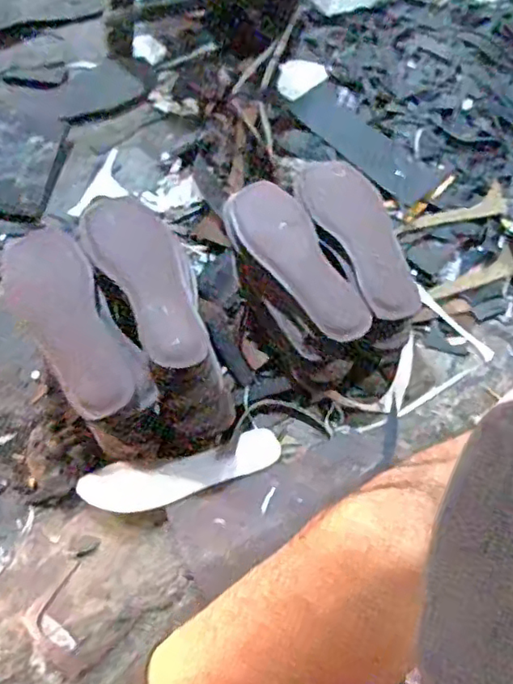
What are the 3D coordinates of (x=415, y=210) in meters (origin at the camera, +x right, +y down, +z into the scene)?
(0.221, -0.180, 0.840)

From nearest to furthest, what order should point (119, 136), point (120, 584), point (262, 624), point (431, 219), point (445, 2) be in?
1. point (262, 624)
2. point (120, 584)
3. point (431, 219)
4. point (119, 136)
5. point (445, 2)

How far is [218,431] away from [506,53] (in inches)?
28.59

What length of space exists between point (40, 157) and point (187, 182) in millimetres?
222

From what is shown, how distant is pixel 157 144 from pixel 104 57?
205 millimetres

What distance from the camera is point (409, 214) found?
2.754 feet

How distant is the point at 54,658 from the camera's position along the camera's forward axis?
22.89 inches

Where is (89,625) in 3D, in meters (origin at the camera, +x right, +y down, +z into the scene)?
(-0.165, 0.282, 0.594)

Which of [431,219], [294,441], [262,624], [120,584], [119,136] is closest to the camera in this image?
[262,624]

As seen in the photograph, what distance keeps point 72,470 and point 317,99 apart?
63.4cm

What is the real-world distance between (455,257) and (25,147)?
2.136ft

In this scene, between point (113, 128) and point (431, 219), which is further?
point (113, 128)

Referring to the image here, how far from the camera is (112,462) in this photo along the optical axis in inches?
28.20

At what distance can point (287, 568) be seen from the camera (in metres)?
0.309

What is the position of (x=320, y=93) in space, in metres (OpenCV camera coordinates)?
(0.098, -0.371, 0.929)

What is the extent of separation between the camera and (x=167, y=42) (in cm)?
102.2

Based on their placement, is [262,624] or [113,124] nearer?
[262,624]

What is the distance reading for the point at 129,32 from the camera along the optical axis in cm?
101.7

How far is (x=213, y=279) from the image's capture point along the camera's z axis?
2.693ft

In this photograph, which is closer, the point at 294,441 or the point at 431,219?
the point at 294,441

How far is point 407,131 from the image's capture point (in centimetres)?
88.3

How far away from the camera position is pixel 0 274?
2.843 ft

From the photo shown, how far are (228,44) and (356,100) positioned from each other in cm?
24.6
